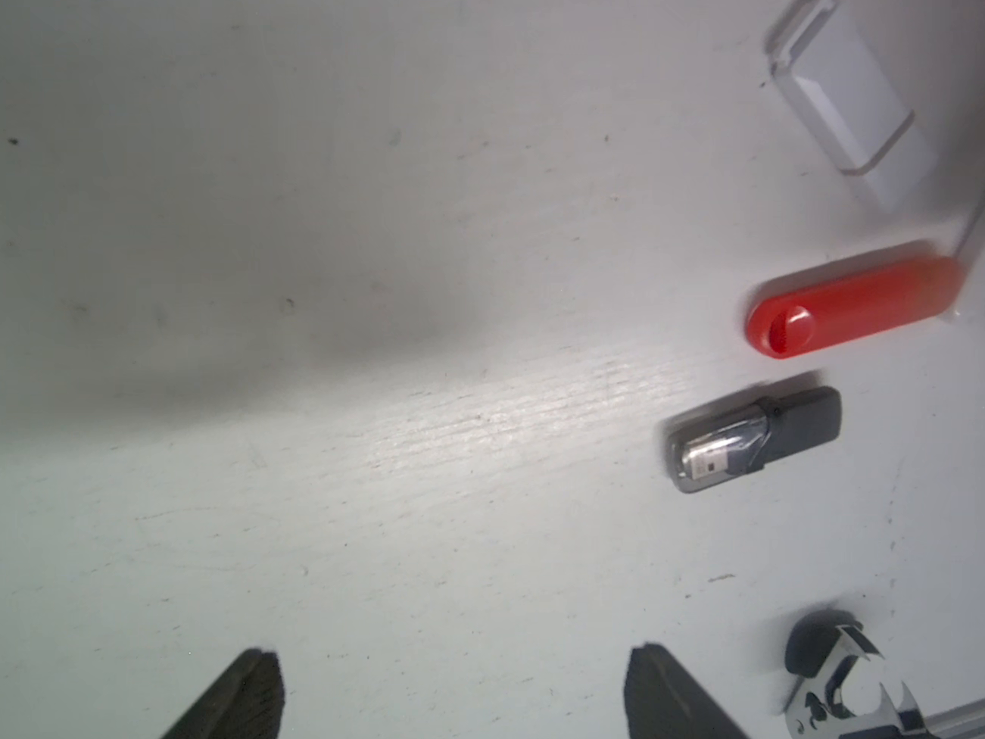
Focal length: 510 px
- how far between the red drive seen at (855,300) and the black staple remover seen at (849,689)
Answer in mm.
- 141 mm
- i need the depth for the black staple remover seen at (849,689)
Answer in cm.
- 19 cm
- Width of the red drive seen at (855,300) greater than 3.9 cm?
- no
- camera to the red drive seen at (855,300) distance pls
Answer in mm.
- 144 mm
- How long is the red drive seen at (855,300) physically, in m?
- 0.07 m
